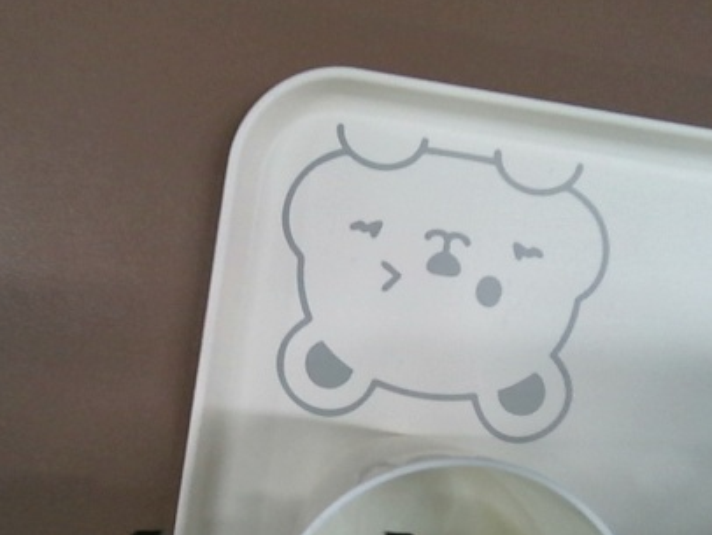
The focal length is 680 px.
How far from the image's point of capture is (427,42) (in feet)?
0.74

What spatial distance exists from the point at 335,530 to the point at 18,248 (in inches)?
5.23

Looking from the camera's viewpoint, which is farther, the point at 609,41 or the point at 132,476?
the point at 609,41

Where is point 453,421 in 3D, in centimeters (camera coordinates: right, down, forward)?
(3.1, 4.9, 21.4)

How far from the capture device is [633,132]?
0.725 ft

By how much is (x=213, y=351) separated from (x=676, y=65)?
17.5cm

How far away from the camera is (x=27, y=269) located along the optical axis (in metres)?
0.21

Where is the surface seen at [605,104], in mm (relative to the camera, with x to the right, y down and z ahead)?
(80, -52, 229)

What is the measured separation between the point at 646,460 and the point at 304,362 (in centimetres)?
11.5

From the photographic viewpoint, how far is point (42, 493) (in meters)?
0.20

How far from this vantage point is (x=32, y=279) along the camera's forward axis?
0.679ft

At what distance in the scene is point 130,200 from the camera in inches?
8.34

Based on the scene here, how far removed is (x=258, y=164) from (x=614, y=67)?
0.390 feet

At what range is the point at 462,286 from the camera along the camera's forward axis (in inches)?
8.56

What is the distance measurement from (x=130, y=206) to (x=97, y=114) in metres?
0.03

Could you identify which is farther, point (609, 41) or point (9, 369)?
point (609, 41)

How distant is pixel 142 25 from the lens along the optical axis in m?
0.22

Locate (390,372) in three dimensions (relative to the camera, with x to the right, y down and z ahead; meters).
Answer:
(0.011, 0.033, 0.213)

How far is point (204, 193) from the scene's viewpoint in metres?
0.21

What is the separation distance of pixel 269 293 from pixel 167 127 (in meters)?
0.06
